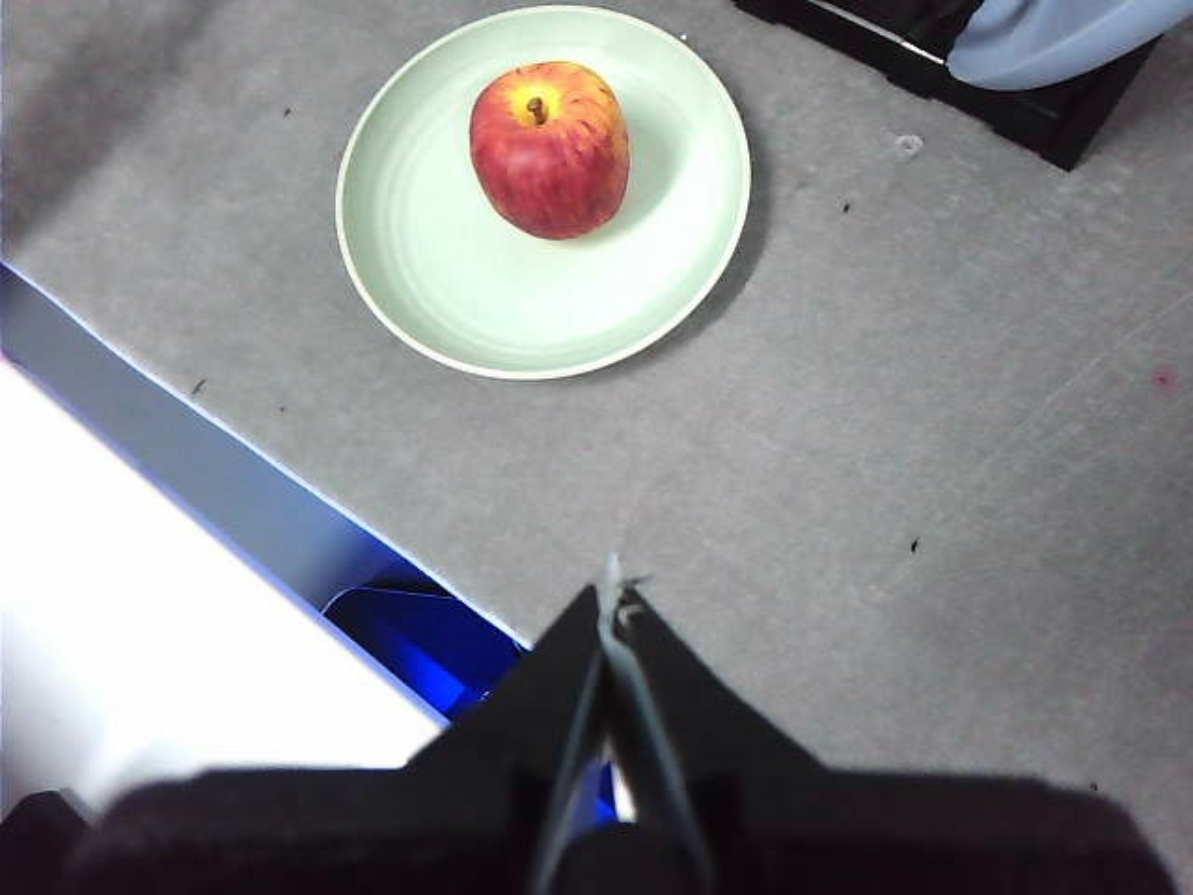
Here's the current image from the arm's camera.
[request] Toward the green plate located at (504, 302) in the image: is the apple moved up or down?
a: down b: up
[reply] a: down
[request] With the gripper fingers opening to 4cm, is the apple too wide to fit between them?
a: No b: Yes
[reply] b: Yes
